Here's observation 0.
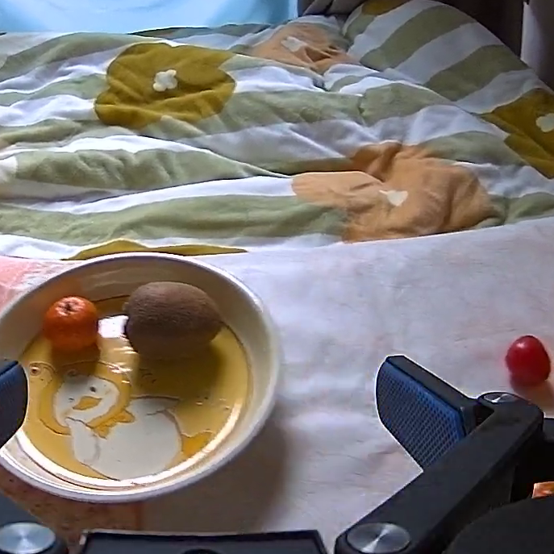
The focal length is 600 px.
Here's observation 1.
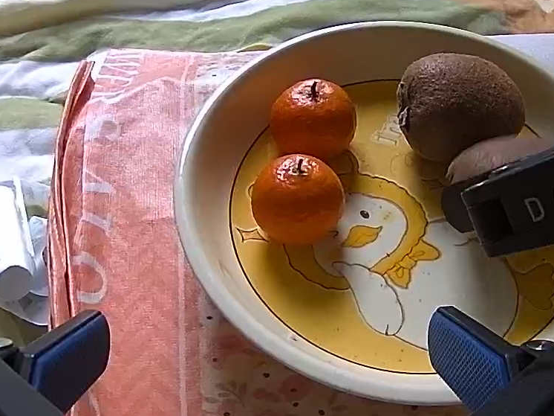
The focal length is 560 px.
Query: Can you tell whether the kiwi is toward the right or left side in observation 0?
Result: left
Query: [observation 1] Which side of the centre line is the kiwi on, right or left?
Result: right
